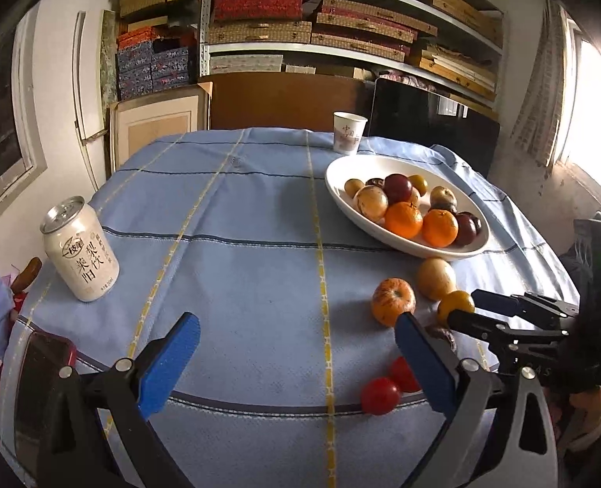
Question: At what distance from the camera does the spot at pixel (252, 65) appear?
Answer: around 40.1in

Question: At what distance from the camera does the spot at pixel (423, 176) appear?
Answer: around 15.5in

Question: At what distance from the camera does the spot at pixel (209, 269) appear?
Answer: around 8.7in

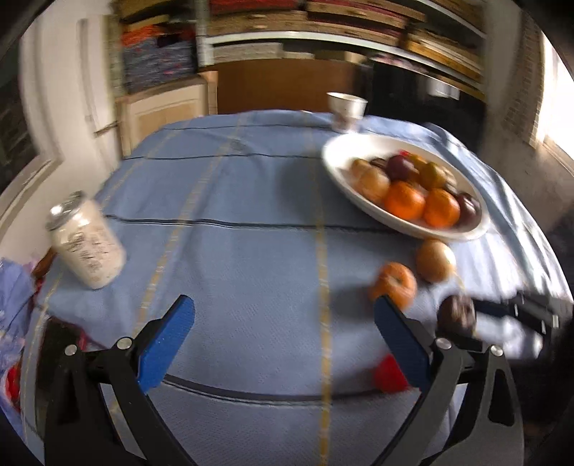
Question: At what distance from the camera does the spot at pixel (372, 267) appear?
Answer: around 7.9in

Question: At what distance from the camera does the spot at pixel (236, 206) appear?
Answer: around 10.2in

Question: At what distance from the camera does the spot at pixel (420, 250) appear?
Answer: around 7.4in

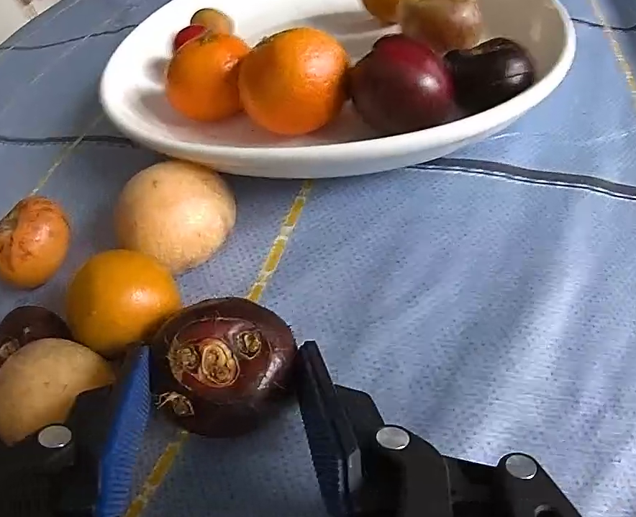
Question: At what distance from the camera does the spot at pixel (229, 417) appear?
Answer: around 4.3in

Question: At what distance from the camera does the spot at pixel (185, 66) appear?
Answer: around 7.1in

Question: At what distance from the camera does the spot at pixel (481, 282) appear?
Answer: around 5.6in

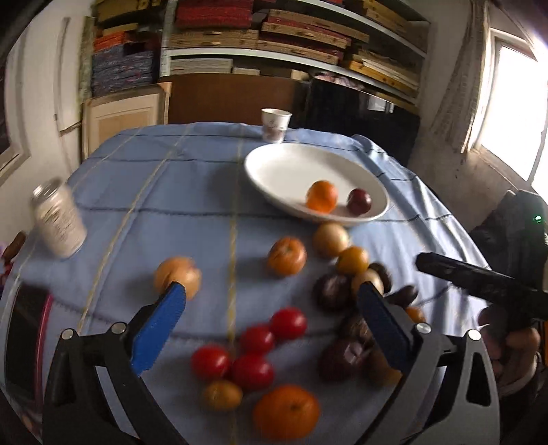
Question: At what distance from the camera does the spot at pixel (339, 313) appear?
Answer: around 7.8in

Question: At what distance from the camera does the spot at pixel (441, 213) appear?
Answer: around 15.2in

Question: At what distance from the camera does the spot at pixel (355, 102) appear?
Answer: around 44.7in

